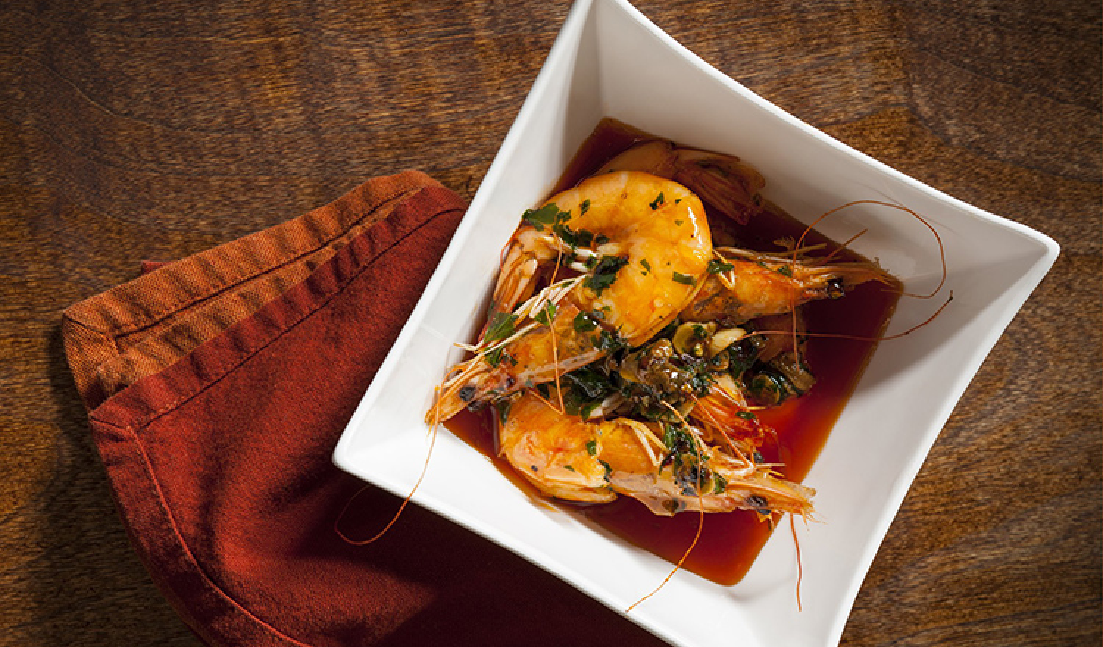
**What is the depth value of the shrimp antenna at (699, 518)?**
about 12.9 in

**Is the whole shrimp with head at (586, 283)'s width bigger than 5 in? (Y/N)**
N

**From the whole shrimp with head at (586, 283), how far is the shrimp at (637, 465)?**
about 2.5 in

